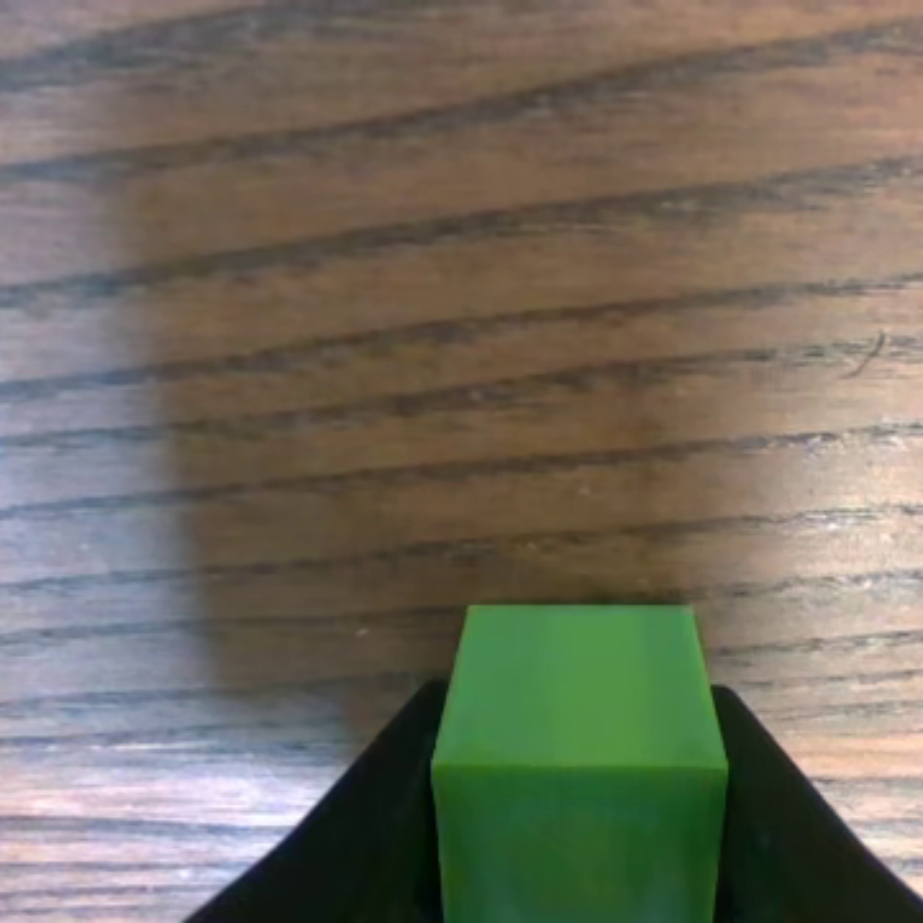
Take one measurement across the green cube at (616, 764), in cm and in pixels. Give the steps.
Physical size ~ 2.6 cm
Edges: (434, 764), (724, 764)
Size in the image = 724 - 434 = 290 px
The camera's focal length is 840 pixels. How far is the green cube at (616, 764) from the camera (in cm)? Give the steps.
Depth = focal length * physical size / size in the image = 840 * 2.6 / 290 = 7.5 cm
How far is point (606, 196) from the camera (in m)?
0.083
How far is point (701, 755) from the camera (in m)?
0.074
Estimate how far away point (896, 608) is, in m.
0.101
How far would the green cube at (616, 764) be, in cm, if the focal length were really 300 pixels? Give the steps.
Depth = focal length * physical size / size in the image = 300 * 2.6 / 290 = 2.7 cm
